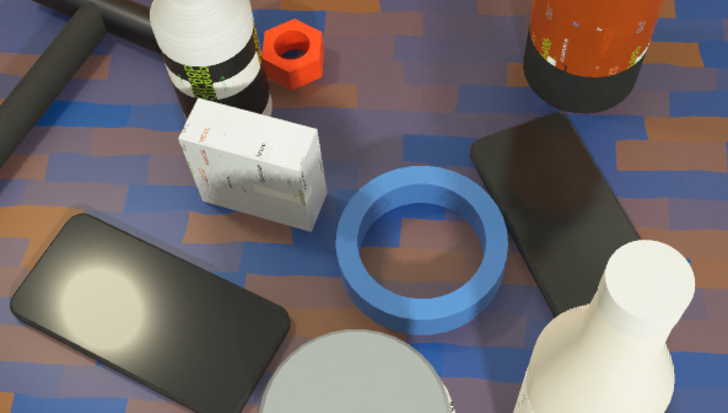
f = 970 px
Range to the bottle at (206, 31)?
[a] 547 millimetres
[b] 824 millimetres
[a]
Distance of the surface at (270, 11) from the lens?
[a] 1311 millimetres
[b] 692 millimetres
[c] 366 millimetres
[b]
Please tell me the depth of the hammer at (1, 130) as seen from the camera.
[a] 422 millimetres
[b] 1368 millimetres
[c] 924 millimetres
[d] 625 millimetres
[d]
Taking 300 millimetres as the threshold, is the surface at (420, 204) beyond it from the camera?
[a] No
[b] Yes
[b]
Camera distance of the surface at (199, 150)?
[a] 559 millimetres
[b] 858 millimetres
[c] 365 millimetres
[a]
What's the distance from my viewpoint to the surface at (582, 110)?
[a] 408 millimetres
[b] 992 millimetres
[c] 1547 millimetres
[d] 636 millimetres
[d]
